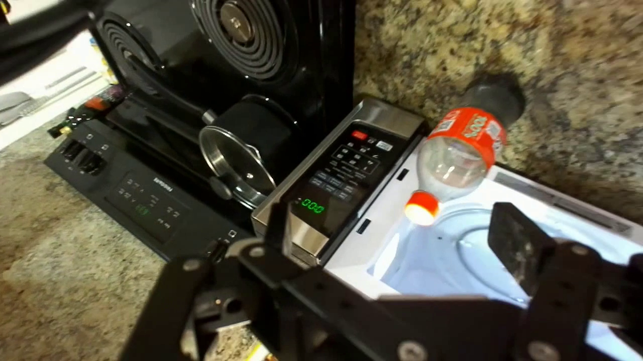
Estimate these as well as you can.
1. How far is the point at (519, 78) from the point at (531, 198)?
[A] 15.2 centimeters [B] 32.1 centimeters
[A] 15.2 centimeters
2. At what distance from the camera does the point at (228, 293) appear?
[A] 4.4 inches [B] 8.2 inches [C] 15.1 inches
[A] 4.4 inches
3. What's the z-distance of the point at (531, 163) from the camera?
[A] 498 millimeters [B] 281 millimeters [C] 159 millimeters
[A] 498 millimeters
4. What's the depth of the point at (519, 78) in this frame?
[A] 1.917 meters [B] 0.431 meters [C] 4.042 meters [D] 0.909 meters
[B] 0.431 meters
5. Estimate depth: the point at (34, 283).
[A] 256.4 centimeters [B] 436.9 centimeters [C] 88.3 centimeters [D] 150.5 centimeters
[C] 88.3 centimeters
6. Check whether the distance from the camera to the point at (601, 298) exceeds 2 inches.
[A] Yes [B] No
[A] Yes
